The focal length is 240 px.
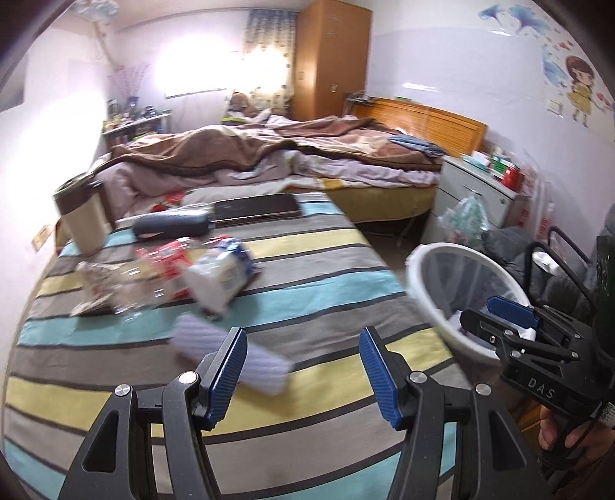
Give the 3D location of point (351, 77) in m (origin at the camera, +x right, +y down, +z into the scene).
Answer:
(0.449, -1.868, 1.707)

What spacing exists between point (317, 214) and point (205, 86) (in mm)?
2704

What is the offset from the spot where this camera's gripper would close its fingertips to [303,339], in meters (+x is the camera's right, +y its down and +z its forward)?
(-0.001, 0.032, 0.090)

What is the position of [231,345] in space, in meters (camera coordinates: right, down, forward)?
(-0.033, 0.034, 0.099)

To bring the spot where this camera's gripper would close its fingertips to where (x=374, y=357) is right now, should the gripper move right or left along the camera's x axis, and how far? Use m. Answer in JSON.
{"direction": "right", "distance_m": 0.030}

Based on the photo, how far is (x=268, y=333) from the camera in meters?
0.224

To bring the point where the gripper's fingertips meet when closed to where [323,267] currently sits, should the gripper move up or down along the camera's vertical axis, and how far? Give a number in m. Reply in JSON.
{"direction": "up", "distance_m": 0.038}

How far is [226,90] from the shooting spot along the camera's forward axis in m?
1.985

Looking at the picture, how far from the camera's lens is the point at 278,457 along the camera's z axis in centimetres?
13.5

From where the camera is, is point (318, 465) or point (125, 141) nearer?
point (318, 465)

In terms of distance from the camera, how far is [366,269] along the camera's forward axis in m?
0.301

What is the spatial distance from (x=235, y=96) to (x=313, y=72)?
925mm

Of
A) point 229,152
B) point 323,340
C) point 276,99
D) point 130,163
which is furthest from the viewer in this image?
point 276,99

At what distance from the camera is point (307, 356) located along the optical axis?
20.7 cm

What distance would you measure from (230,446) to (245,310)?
0.141 metres

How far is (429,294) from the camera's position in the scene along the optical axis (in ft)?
1.329

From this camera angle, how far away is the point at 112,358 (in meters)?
0.173

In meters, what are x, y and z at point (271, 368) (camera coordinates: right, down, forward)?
(-0.025, 0.073, 0.165)

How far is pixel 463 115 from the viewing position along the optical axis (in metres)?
1.027

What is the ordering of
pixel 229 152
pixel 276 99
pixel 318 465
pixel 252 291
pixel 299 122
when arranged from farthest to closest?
pixel 276 99
pixel 299 122
pixel 229 152
pixel 252 291
pixel 318 465

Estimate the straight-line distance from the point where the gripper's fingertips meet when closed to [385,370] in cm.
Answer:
5.8

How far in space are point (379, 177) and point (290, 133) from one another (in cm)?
86.8

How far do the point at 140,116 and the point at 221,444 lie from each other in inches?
114.18

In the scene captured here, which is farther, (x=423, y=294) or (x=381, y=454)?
(x=423, y=294)

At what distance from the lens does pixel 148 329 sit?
0.687ft

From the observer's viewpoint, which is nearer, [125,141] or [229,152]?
[229,152]

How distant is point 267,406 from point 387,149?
1264mm
